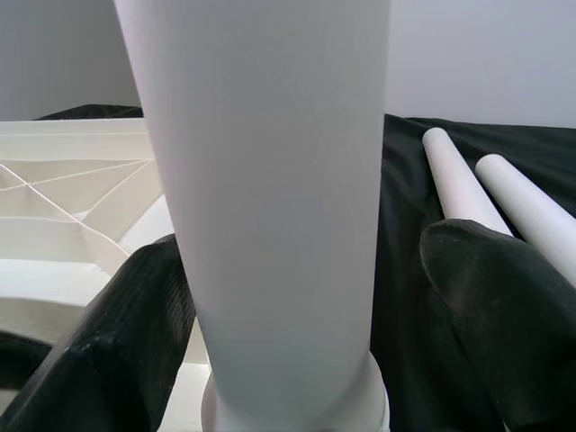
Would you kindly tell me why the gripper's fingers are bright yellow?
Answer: They are actually black, not yellow.
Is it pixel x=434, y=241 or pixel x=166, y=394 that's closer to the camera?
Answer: pixel x=166, y=394
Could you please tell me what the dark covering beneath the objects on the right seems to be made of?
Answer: Fabric or cloth
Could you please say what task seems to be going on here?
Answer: The gripper seems to be fitting a white leg-like tube to a white ribbed piece, perhaps to assemble a small table or stool.
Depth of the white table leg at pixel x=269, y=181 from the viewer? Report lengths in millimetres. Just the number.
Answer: 55
